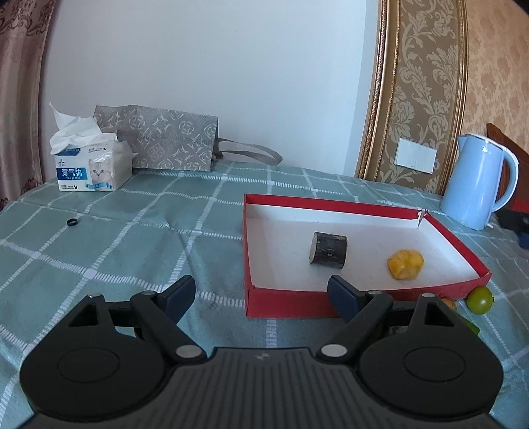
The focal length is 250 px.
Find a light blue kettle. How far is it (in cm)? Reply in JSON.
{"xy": [469, 201], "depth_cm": 45.6}
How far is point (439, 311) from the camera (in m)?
0.07
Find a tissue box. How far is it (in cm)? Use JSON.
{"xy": [101, 166], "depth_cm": 34.1}
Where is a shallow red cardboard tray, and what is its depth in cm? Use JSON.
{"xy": [276, 295], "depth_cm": 17.3}
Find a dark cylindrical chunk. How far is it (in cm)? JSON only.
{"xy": [329, 247], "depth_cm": 24.2}
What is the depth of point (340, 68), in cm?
66.7
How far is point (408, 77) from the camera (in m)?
0.59
